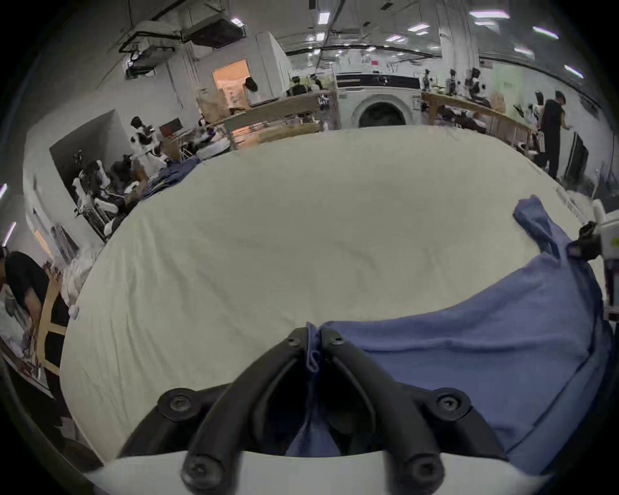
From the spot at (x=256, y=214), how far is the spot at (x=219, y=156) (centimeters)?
~65 cm
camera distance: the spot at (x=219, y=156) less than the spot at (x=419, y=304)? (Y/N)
N
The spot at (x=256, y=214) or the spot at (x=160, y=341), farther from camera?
the spot at (x=256, y=214)
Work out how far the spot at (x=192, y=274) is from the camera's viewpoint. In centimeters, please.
~24 cm
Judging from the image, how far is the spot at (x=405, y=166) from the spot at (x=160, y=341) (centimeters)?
~56 cm
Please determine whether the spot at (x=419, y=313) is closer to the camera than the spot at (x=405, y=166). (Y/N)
Y
